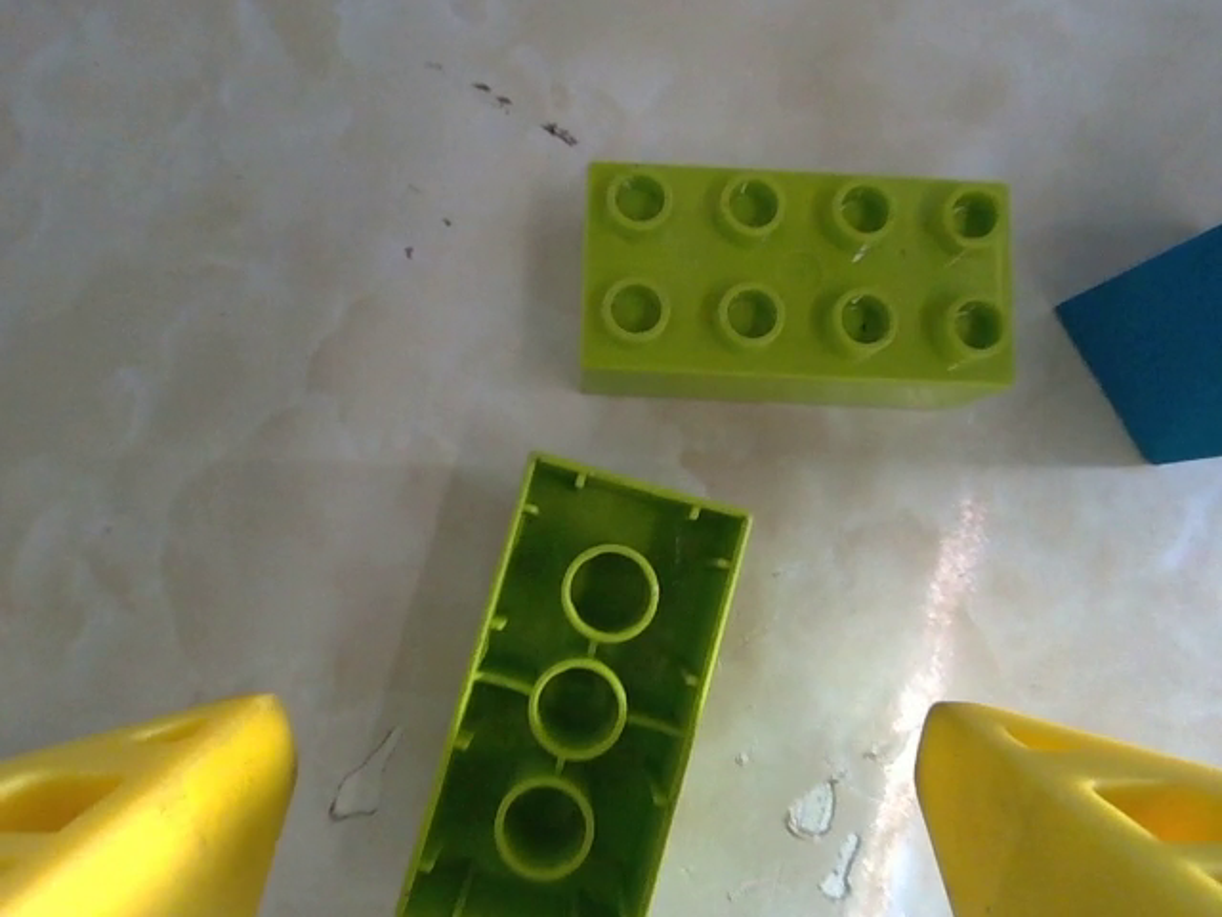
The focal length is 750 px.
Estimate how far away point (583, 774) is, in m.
0.104
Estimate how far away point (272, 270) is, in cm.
12.7
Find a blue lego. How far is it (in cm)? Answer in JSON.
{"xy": [1142, 329], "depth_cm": 11.5}
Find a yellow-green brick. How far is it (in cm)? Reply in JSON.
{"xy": [745, 285], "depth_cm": 10.4}
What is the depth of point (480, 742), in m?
0.106
